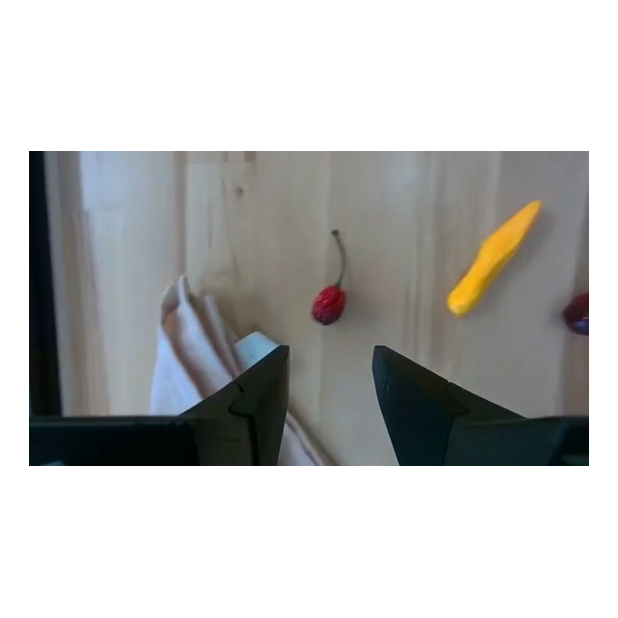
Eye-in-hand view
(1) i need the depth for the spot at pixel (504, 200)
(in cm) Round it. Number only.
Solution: 15
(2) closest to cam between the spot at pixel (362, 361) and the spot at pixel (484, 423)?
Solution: spot at pixel (484, 423)
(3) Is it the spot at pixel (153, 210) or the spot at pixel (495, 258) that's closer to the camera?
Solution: spot at pixel (495, 258)
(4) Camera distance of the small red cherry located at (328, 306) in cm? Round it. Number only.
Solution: 16
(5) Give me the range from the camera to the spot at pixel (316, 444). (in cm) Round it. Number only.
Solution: 18
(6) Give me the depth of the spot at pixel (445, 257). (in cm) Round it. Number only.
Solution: 16
